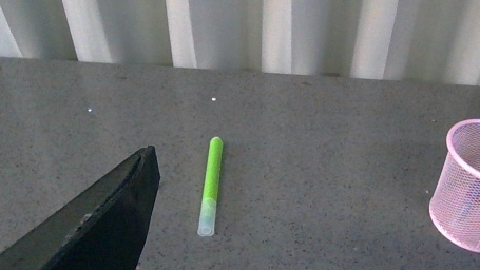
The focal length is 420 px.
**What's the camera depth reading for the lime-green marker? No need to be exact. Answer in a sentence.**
The depth is 436 mm.

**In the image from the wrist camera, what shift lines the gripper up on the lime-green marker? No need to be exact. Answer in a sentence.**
Shift 88 mm to the left and 257 mm down.

